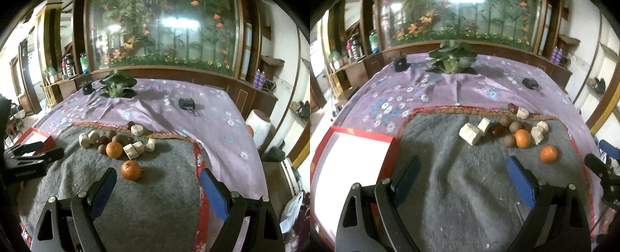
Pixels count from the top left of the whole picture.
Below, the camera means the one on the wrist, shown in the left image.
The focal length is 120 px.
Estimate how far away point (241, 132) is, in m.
0.280
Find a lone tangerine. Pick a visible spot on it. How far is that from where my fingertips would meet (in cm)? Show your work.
Where the fingertips would meet: pixel (157, 170), depth ≈ 12.9 cm
Lone tangerine: pixel (130, 170), depth ≈ 18.0 cm
Forward = object depth - fingertip depth = 18.0 - 12.9 = 5.1 cm
Right of the fingertips ≈ -4.1 cm
Down from the fingertips ≈ 1.4 cm
Straight-line distance = sqrt(forward^2 + right^2 + down^2) = sqrt(5.1^2 + (-4.1)^2 + 1.4^2) = 6.7 cm
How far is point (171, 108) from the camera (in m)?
0.381
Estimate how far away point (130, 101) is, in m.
0.410
